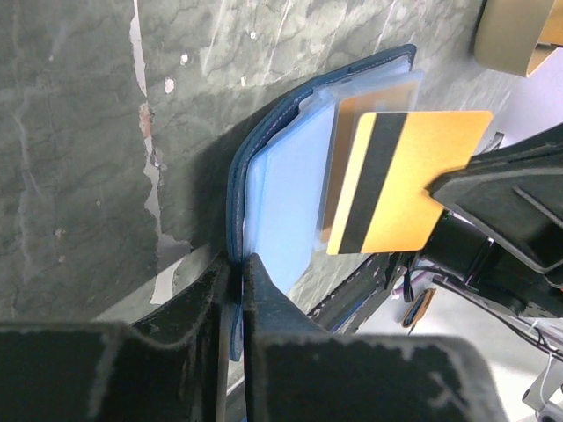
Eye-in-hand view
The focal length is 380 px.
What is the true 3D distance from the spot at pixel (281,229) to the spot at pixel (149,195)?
57 mm

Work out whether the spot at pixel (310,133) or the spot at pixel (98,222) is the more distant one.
the spot at pixel (310,133)

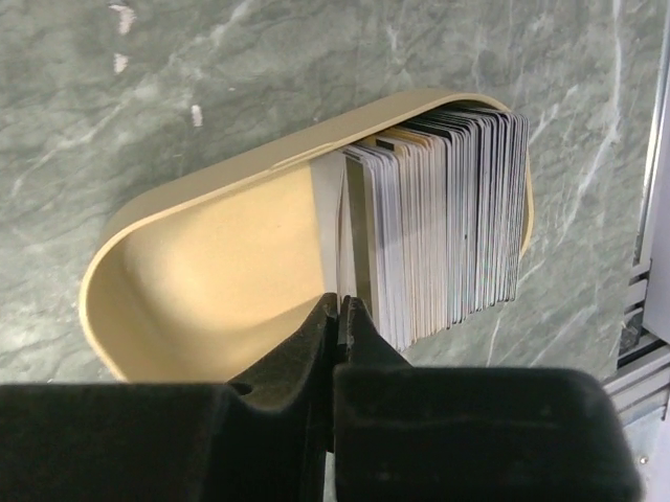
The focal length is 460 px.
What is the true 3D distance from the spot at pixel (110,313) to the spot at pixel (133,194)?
49 mm

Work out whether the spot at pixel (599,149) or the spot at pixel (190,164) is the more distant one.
the spot at pixel (599,149)

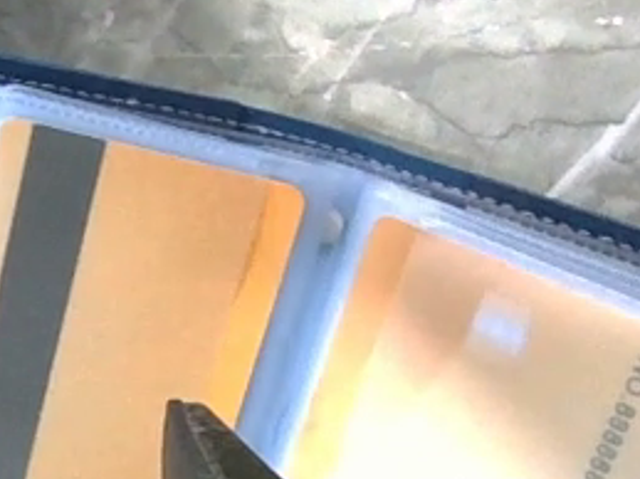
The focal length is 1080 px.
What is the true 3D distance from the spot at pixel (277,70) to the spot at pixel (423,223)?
42 mm

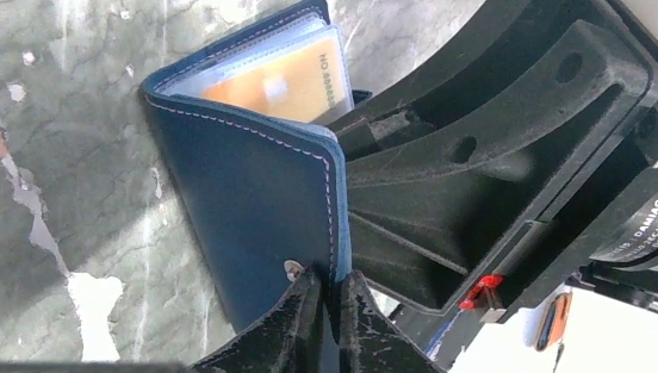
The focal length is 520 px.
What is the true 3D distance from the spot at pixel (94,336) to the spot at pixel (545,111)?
147 mm

